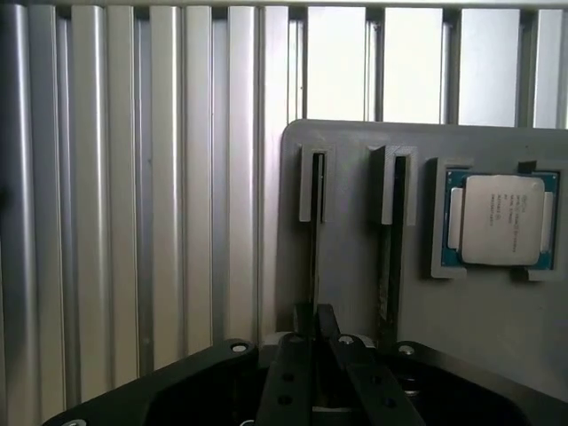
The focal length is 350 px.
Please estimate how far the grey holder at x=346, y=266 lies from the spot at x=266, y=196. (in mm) It's about 54 millimetres.
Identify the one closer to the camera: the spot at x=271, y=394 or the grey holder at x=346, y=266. The spot at x=271, y=394 sits closer.
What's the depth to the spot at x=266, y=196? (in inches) It's about 7.2 inches away.
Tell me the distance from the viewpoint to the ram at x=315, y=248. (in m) Somewhere near 0.166 metres.
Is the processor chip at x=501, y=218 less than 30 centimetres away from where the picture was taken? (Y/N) Y
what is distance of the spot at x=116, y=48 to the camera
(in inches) About 7.1 inches.
